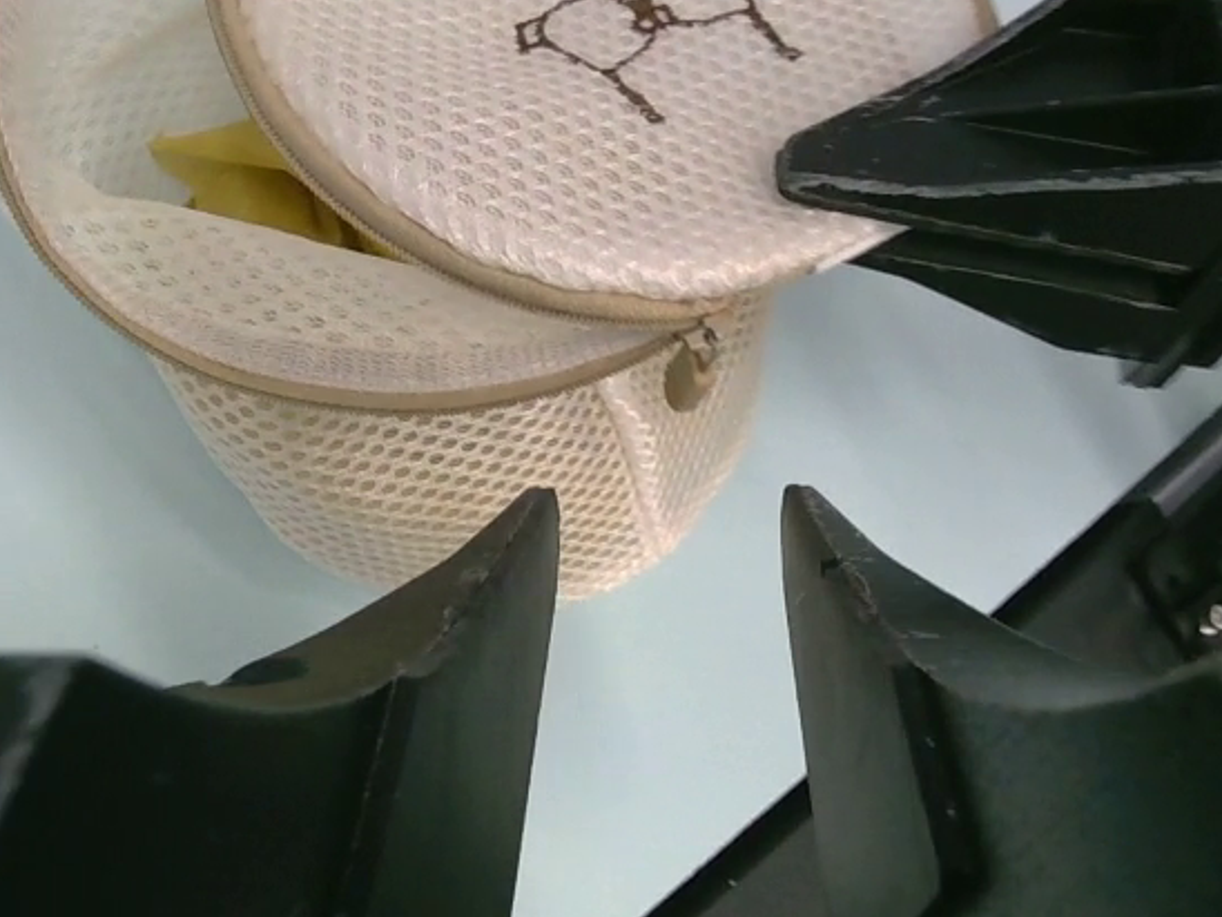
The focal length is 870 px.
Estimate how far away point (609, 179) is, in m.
0.151
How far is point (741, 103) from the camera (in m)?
0.163
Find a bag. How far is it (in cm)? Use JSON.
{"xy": [534, 74], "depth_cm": 15.7}
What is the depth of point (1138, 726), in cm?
4.1
